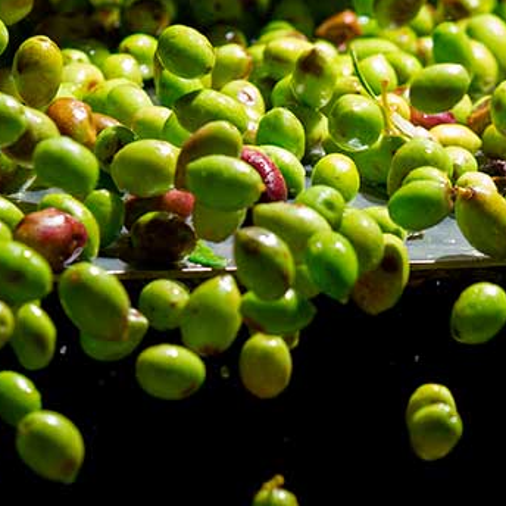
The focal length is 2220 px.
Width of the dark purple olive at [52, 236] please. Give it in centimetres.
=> Approximately 1.5 cm.
